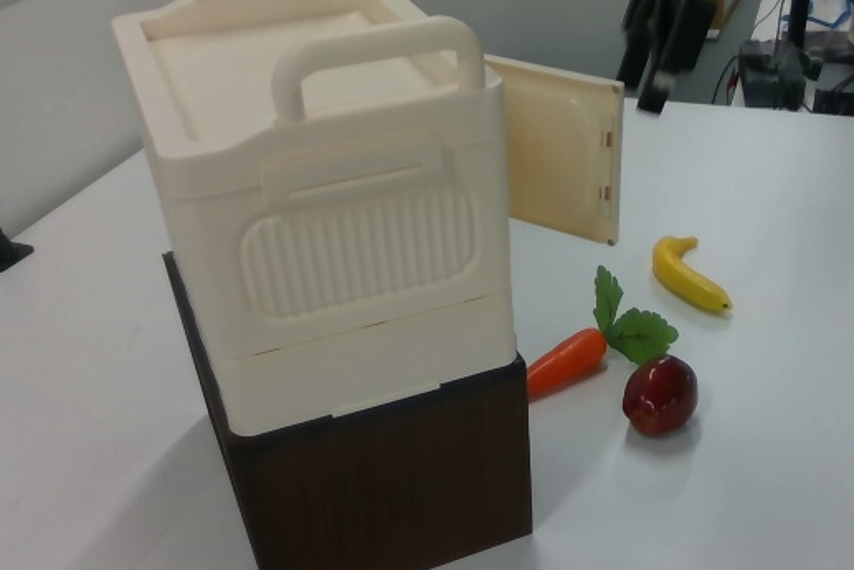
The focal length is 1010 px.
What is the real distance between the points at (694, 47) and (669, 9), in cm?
4.5
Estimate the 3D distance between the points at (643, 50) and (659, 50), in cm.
8.8
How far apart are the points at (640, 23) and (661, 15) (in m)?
0.063
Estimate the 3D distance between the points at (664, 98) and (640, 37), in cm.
9.6
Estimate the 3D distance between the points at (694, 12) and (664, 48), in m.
0.043
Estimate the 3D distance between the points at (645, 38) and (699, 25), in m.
0.114
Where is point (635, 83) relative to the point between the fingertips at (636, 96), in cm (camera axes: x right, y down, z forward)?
0.2, -2.1, 3.3
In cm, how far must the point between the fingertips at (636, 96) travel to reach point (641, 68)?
4.3
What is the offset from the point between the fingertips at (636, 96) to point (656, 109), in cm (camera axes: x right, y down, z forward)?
1.3, 2.1, -3.7
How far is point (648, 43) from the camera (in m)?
0.920
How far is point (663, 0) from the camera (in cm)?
84.0
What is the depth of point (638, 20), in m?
0.896
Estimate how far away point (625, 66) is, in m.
0.926
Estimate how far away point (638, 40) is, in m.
0.917
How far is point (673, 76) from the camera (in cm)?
84.6
